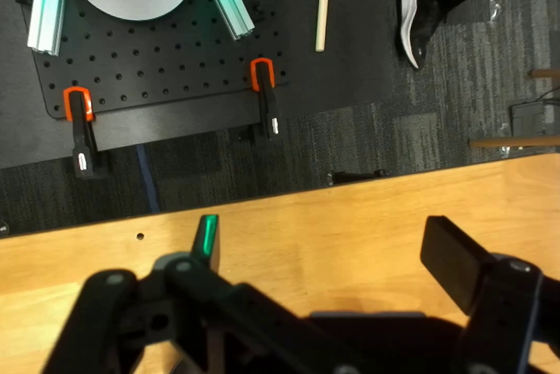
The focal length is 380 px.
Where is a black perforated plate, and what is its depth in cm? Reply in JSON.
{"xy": [169, 58], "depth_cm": 47.3}
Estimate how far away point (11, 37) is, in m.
0.45
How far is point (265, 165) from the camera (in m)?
1.47
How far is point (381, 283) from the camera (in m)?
0.55
